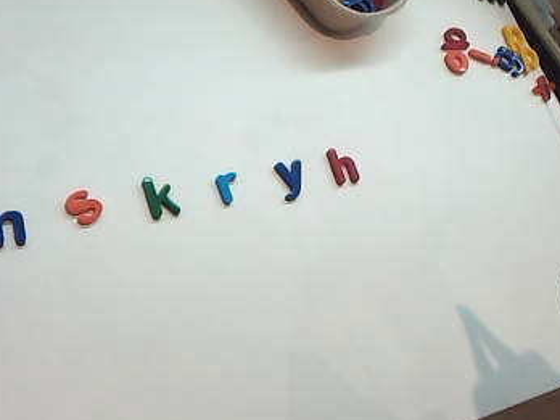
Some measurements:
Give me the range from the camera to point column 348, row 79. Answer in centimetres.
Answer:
about 63.8 centimetres
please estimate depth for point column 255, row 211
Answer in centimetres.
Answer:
about 55.2 centimetres
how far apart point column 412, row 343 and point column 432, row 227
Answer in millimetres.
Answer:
about 104 millimetres
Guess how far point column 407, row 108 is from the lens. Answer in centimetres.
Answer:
about 64.9 centimetres
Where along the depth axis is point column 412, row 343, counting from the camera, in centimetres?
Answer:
about 55.5 centimetres
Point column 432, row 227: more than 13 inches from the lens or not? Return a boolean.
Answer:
true
